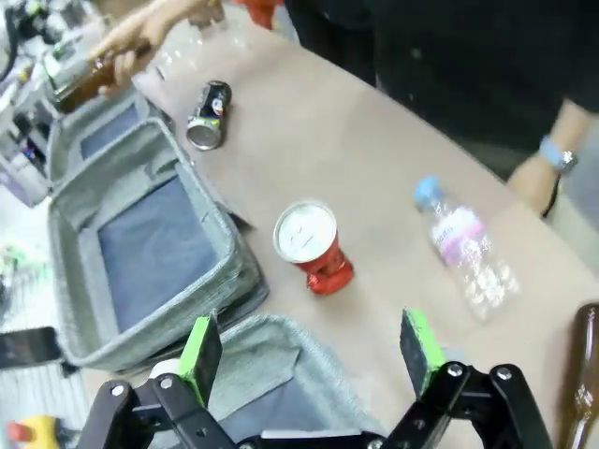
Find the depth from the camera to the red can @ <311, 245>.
Around 10.4 inches.
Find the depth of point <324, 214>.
Around 10.7 inches.
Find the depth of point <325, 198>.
Around 17.2 inches.
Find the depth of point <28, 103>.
Around 55.7 inches.
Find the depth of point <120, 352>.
Around 11.2 inches.
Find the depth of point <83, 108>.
Around 24.7 inches.
